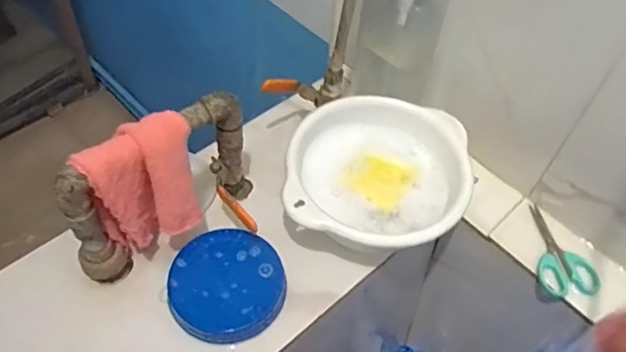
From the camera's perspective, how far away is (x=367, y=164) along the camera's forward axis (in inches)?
24.94

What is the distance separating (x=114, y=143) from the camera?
0.465 metres

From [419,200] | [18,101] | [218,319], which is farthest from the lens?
[18,101]

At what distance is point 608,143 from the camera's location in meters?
0.548

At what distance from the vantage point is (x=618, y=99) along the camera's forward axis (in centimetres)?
51.9

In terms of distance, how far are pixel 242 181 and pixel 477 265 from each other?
18.67 inches

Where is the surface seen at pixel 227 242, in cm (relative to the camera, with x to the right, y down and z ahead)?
(-9.2, 7.3, 58.2)

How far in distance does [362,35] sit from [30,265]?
47.3cm

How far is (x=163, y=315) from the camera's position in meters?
0.541

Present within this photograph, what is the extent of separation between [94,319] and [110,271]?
5.2cm

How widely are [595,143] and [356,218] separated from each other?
26.2 cm

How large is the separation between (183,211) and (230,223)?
0.108 meters

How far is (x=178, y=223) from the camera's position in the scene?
1.778ft

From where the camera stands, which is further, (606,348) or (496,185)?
(496,185)

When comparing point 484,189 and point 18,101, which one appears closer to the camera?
point 484,189

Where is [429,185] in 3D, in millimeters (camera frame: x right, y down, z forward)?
(136, 11, 624)

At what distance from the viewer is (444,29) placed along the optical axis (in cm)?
62.9

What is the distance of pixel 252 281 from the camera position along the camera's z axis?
22.09 inches

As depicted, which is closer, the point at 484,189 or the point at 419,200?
the point at 419,200

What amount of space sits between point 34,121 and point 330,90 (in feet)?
4.740

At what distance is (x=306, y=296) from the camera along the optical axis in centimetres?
57.5

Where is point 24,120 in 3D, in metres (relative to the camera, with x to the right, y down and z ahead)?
(-0.920, -0.176, 1.707)

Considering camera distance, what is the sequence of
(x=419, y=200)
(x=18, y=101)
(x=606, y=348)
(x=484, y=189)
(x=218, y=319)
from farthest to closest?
1. (x=18, y=101)
2. (x=484, y=189)
3. (x=419, y=200)
4. (x=218, y=319)
5. (x=606, y=348)
